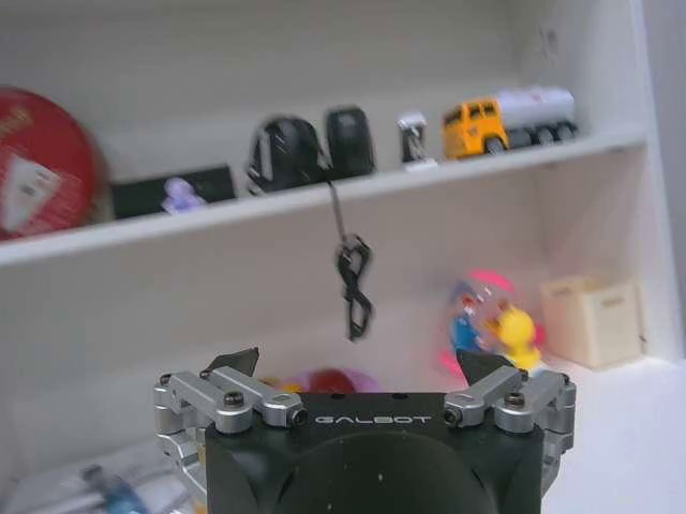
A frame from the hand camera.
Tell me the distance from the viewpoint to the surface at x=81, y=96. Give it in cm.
62.8 cm

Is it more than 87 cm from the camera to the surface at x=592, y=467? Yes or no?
no

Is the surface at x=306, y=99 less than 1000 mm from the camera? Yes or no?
yes

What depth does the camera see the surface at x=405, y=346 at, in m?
0.765 m

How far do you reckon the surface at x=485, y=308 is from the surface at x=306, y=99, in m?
0.452 m

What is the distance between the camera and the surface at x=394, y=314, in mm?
757 mm

